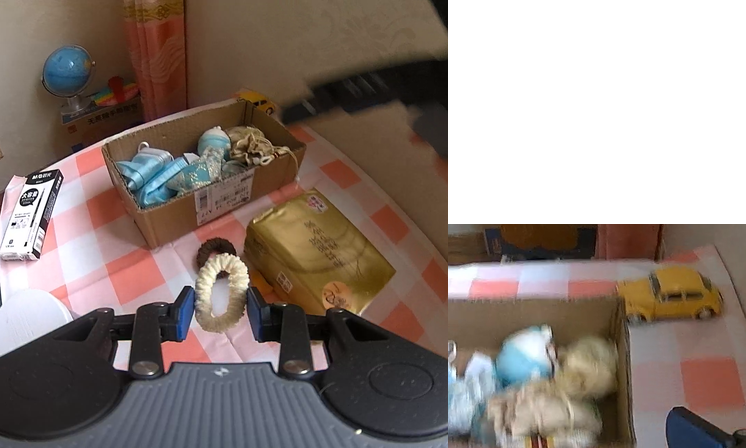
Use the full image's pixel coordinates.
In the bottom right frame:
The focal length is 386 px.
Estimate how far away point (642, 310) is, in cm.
36.5
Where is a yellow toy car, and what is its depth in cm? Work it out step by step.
Position in the image: (671, 293)
Edges: (668, 265), (672, 319)
Size in the image = √((672 - 668)² + (319 - 265)²) = 54 px
Real size ≈ 5.3 cm
Depth = focal length × real size / size in the image = 386 × 5.3 / 54 = 37.9 cm
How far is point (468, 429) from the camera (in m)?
0.262
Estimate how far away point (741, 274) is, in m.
0.385
